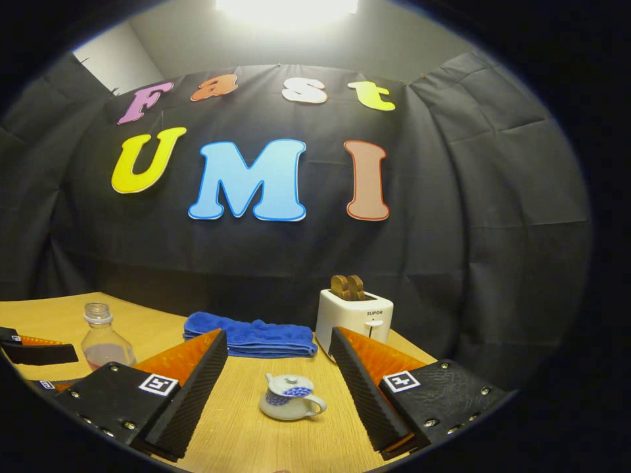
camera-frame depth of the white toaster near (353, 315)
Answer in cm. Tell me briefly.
It's about 37.6 cm away.
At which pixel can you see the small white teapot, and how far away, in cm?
(288, 397), 18.3 cm
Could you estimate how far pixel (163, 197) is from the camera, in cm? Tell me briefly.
Looks like 53.0 cm.
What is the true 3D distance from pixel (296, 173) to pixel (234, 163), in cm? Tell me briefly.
Close to 19.8 cm.
